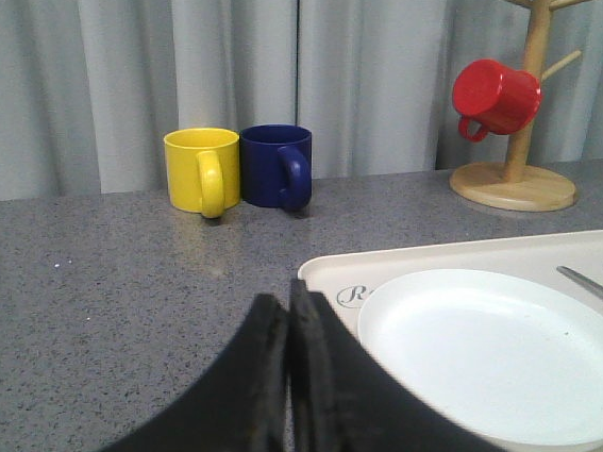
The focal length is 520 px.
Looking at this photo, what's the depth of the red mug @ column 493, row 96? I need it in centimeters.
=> 55.6 centimeters
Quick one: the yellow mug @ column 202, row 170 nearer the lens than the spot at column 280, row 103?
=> yes
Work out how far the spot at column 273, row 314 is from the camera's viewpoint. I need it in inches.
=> 4.2 inches
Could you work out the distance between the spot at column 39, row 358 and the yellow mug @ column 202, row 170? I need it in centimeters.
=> 25.5 centimeters
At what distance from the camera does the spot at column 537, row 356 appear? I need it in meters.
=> 0.383 meters
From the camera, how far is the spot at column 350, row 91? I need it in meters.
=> 0.685 meters
